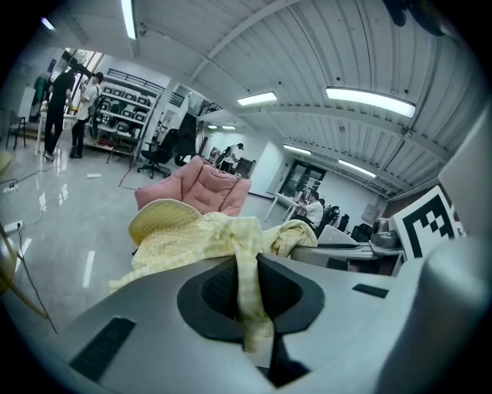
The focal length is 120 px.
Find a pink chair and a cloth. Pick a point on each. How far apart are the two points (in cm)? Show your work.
Pink chair: at (196, 187), depth ≈ 100.2 cm
Cloth: at (244, 285), depth ≈ 8.3 cm
Offset across the image ≈ 48.3 cm
Depth offset = 100.2 - 8.3 = 91.9 cm
Straight-line distance = √(offset across the image² + depth offset²) = √(48.3² + 91.9²) = 103.8 cm
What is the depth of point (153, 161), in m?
2.051
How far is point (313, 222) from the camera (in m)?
2.133
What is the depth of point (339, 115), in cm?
156.9
